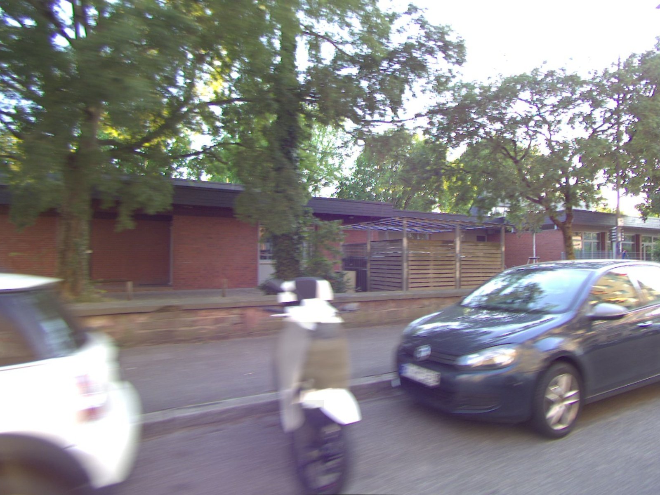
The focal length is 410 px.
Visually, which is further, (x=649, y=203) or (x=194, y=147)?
(x=649, y=203)

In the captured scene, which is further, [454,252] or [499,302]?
[454,252]

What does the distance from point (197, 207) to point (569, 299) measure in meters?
15.4

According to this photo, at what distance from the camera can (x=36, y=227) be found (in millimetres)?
16974

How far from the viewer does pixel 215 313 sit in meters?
6.56

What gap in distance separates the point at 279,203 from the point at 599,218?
2170 cm

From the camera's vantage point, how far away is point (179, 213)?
53.9ft

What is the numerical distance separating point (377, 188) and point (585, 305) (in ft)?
126

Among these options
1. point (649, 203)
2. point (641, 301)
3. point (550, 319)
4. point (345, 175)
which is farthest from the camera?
point (345, 175)

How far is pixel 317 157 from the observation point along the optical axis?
13.0 metres

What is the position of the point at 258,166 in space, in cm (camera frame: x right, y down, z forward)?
(-150, -165, 869)

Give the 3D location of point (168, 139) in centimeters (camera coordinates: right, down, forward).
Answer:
(-323, -209, 839)

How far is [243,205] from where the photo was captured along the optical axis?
8237 mm

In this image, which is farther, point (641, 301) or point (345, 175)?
point (345, 175)

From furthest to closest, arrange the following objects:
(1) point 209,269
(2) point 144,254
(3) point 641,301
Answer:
1. (2) point 144,254
2. (1) point 209,269
3. (3) point 641,301

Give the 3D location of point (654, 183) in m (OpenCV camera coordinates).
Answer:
(18.69, -3.53, 22.28)

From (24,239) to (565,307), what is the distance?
63.4 ft

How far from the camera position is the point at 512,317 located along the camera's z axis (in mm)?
3635

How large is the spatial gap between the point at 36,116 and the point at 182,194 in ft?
32.1

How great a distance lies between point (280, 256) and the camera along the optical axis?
36.7 feet

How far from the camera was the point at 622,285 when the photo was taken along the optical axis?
13.5ft

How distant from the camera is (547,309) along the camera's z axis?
3609 mm

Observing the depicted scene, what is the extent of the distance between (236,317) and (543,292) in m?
4.60
